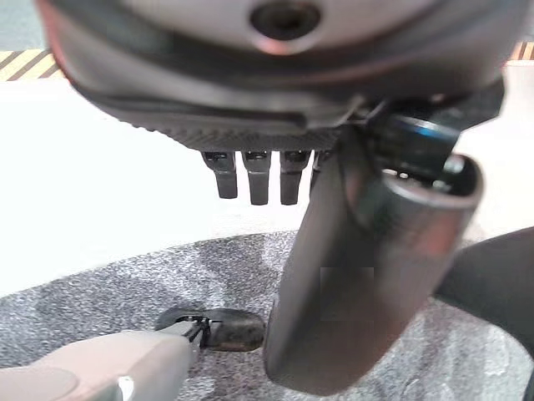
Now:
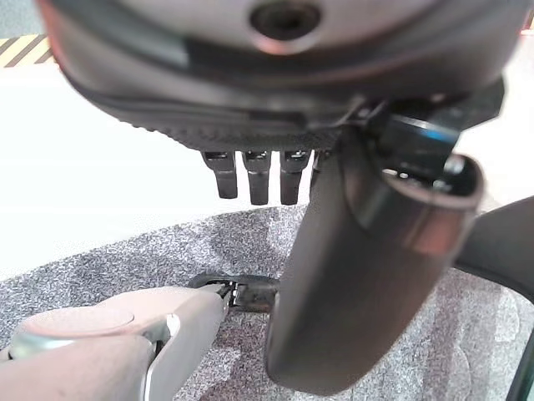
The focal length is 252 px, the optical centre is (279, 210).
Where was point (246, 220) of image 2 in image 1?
[224, 249]
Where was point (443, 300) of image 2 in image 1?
[431, 333]
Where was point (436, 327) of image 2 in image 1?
[424, 363]
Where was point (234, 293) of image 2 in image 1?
[207, 332]
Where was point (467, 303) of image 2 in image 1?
[456, 336]
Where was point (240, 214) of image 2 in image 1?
[218, 241]
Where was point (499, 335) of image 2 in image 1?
[489, 370]
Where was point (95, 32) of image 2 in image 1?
on the gripper
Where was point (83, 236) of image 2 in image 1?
[45, 266]
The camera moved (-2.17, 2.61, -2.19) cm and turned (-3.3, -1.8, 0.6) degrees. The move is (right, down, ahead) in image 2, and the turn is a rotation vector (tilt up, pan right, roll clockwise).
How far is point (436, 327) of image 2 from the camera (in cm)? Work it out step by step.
In image 1: (424, 363)
Lens distortion: small
With the camera's turn undone = (424, 363) rotated by (3.3, 1.8, -0.6) degrees = (431, 345)
Disparity in y = 345 − 327 = 18 px
Pixels from centre = 345 − 210 = 135 px
Depth = (focal length × move down − pixels from centre × move ahead) / disparity = (252 × 2.61 − 135 × (-2.19)) / 18 = (657.72 − (-295.65)) / 18 = 953.37 / 18 = 53.0 cm
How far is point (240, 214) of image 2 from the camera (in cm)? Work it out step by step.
In image 1: (218, 241)
Lens distortion: small
With the camera's turn undone = (218, 241) rotated by (3.3, 1.8, -0.6) degrees = (227, 227)
Disparity in x = 227 − 240 = -13 px
Pixels from centre = 227 − 279 = -52 px
Depth = (focal length × move right − pixels from centre × move ahead) / disparity = (252 × (-2.17) − (-52) × (-2.19)) / (-13) = (-546.84 − 113.88) / (-13) = -660.72 / (-13) = 50.8 cm
